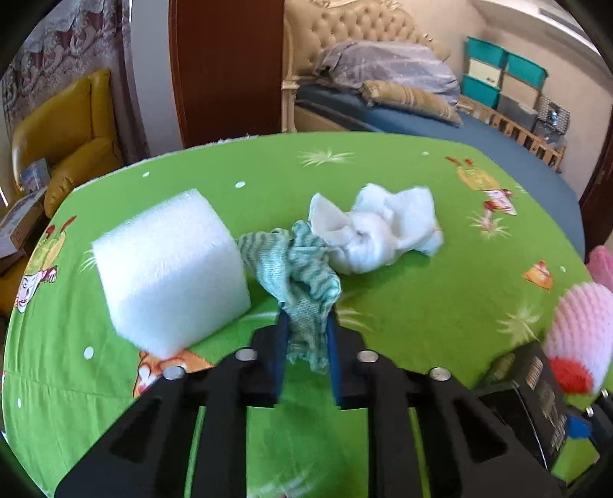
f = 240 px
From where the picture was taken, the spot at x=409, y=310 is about 0.14 metres away.
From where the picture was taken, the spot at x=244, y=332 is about 0.13 metres away.
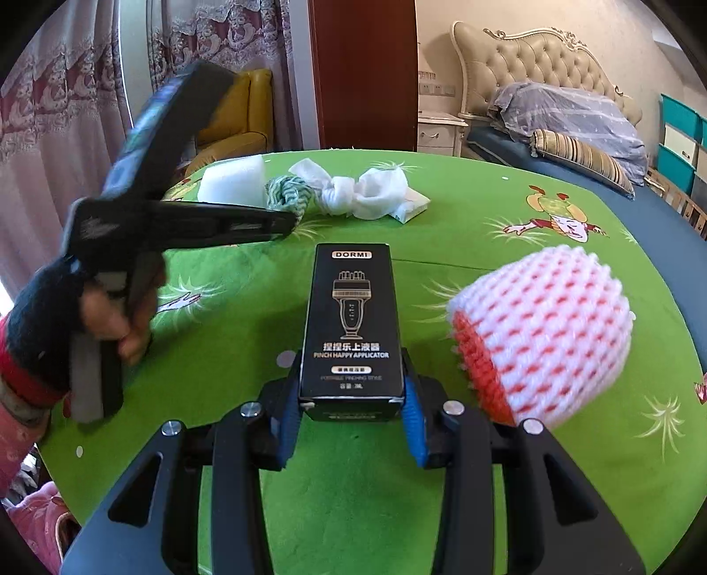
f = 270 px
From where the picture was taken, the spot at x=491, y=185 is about 0.31 metres away.
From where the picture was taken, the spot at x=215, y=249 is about 0.24 metres away.
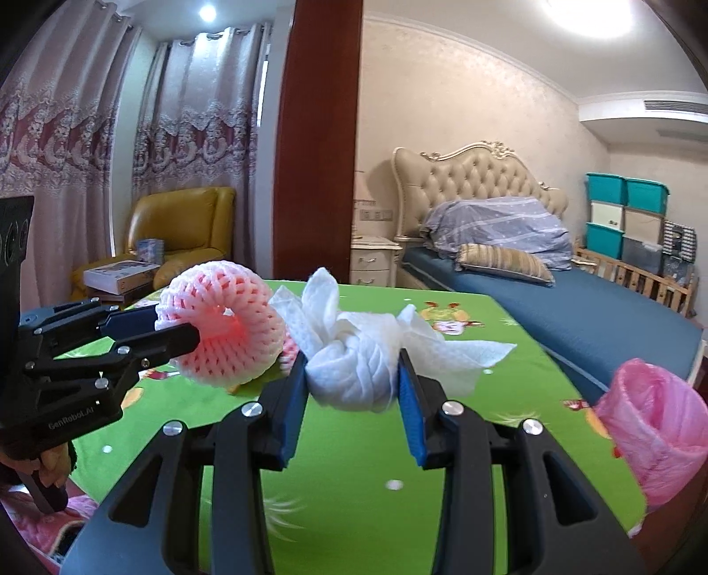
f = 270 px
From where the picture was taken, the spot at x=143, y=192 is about 1.58 metres away.
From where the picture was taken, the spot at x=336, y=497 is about 0.16 metres away.
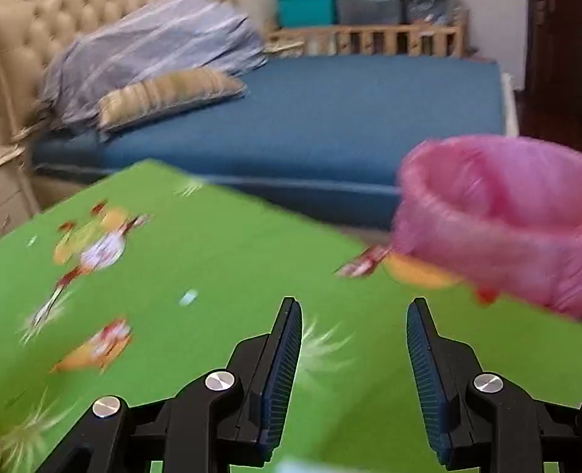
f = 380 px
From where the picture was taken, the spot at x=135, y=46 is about 1.50 metres away.
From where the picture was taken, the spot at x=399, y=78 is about 1.39 metres away.
